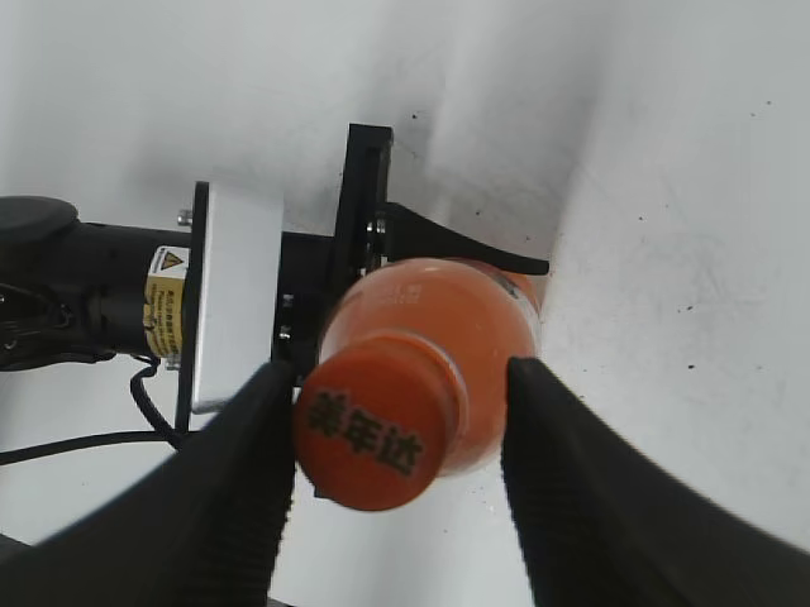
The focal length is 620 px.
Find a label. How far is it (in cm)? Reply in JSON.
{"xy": [170, 262], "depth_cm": 27.7}
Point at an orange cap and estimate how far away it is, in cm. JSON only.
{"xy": [375, 416], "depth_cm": 11.7}
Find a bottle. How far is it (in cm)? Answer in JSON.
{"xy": [400, 407], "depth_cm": 11.8}
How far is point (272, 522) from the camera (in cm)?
10.1
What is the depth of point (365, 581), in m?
0.380
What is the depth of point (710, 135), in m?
0.316
